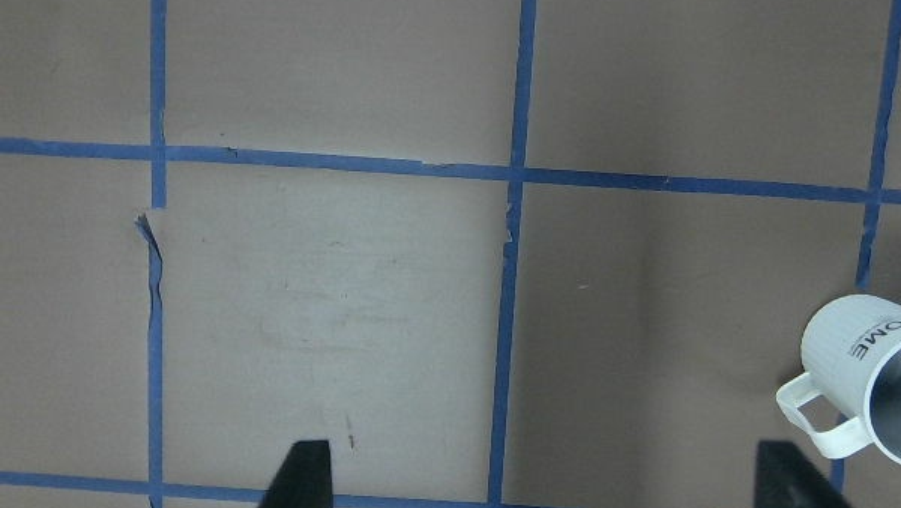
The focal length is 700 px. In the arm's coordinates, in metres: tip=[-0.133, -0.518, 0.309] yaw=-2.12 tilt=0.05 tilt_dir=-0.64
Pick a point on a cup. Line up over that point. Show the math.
Cup: at (895, 344)
Going straight down, the gripper lands at: (504, 261)
Offset right in the picture ≈ 0.217 m
Offset up in the picture ≈ -0.040 m
Picture right, in the arm's axes = (cos(yaw), sin(yaw)) = (cos(-2.12), sin(-2.12)) = (-0.522, -0.853)
Picture up, in the arm's axes = (-sin(yaw), cos(yaw)) = (0.853, -0.522)
Move = offset right * picture right + offset up * picture up = 0.217 * (-0.522, -0.853) + (-0.040) * (0.853, -0.522) = (-0.147, -0.164) m
New position = tip + move = (-0.133, -0.518) + (-0.147, -0.164) = (-0.280, -0.682) m
Length of the move = sqrt((-0.147)^2 + (-0.164)^2) = 0.220 m
Lined up already (within 0.02 m)? 0.220 >= 0.02, so no
